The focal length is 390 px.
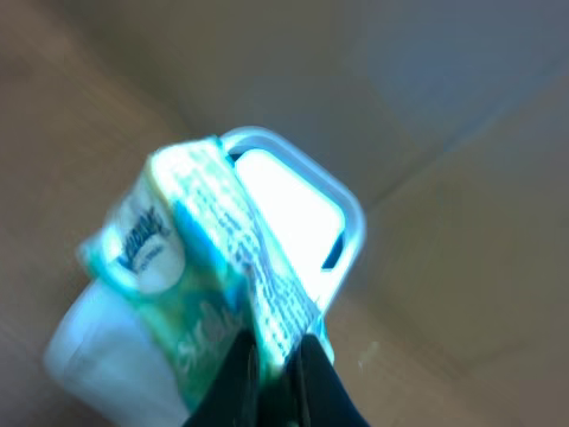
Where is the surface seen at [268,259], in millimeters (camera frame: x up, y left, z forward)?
(-11, 4, 97)

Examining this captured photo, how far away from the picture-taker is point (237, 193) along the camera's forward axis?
0.341 feet

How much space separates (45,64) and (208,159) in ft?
0.732

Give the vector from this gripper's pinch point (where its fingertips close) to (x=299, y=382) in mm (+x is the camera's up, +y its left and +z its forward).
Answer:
(2, -2, -22)

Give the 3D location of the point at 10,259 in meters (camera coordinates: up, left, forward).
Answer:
(-0.022, 0.134, 0.188)

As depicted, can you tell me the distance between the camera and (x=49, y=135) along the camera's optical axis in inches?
9.12

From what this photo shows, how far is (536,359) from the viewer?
0.863ft

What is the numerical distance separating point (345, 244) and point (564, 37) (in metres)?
0.133

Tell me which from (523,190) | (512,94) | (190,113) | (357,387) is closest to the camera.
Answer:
(512,94)

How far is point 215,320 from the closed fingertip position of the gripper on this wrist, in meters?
0.020

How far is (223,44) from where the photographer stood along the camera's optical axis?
0.253m

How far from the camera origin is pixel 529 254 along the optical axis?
22.5cm

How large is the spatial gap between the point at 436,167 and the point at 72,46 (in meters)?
0.265

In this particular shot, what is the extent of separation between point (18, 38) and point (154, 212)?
24.6cm

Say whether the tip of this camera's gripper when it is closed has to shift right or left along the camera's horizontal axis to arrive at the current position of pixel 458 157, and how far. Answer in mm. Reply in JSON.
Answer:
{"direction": "right", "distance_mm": 97}

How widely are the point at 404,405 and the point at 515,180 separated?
0.161 meters

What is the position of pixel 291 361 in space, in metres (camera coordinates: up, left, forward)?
(-0.032, -0.001, 0.084)

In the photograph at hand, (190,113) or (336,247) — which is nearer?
(336,247)

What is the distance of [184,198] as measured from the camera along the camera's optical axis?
0.315 ft

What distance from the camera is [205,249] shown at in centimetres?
9.3

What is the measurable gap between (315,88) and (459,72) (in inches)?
3.24

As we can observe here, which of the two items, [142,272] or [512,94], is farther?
[512,94]

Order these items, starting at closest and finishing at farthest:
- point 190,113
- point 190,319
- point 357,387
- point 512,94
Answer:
point 190,319
point 512,94
point 357,387
point 190,113

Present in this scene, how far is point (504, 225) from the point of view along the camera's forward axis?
22.4 centimetres

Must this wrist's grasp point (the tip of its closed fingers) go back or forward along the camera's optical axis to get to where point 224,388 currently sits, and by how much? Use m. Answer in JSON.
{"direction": "back", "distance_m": 0.029}

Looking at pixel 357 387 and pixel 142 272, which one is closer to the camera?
pixel 142 272

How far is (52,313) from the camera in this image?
0.607 feet
